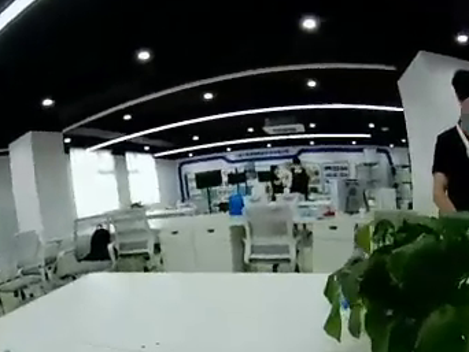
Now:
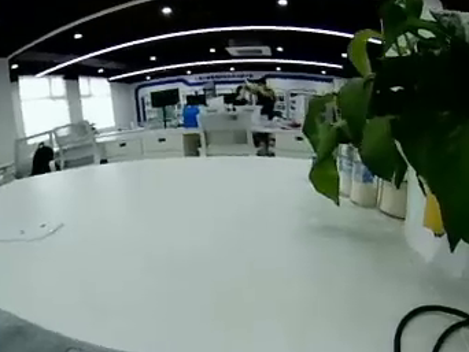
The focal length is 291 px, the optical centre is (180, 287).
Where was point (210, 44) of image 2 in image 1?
[248, 124]
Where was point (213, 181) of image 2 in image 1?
[266, 309]
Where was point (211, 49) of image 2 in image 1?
[249, 129]
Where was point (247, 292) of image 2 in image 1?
out of view
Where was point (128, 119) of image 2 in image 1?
[173, 197]
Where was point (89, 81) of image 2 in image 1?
[136, 157]
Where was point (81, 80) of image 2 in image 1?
[128, 155]
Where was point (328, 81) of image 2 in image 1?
[359, 151]
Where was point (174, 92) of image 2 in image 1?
[217, 172]
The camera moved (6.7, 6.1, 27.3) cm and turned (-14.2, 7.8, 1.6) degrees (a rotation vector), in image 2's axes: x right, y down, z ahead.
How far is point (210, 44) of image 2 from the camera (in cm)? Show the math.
Same point in image 1: (248, 124)
Lens distortion: too large to triangulate
Depth ≈ 454.1 cm
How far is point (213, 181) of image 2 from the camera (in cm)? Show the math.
Same point in image 1: (266, 309)
Lens distortion: too large to triangulate
Depth ≈ 52.3 cm
